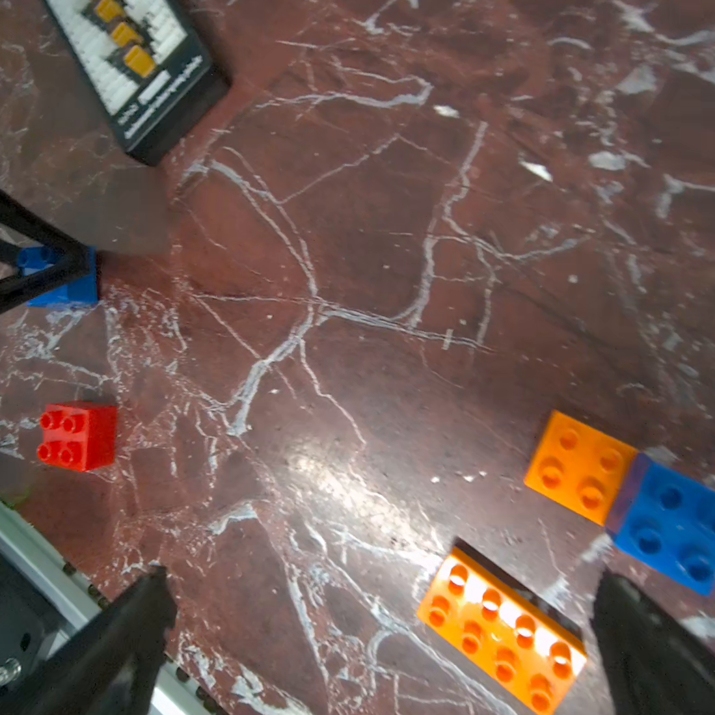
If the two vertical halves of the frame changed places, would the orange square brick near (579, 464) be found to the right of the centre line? no
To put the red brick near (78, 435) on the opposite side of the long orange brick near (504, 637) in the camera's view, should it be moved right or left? right
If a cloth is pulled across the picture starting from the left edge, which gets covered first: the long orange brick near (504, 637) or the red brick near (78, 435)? the red brick
